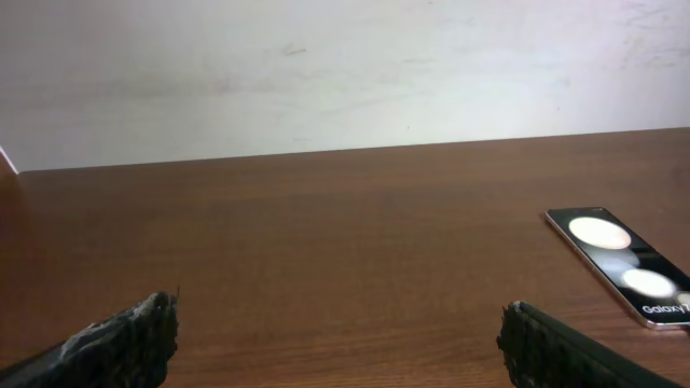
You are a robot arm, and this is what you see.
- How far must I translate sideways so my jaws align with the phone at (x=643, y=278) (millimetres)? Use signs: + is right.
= +273
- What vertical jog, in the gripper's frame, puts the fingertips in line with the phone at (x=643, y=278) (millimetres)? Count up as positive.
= -137
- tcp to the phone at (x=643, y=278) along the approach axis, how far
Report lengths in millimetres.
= 182
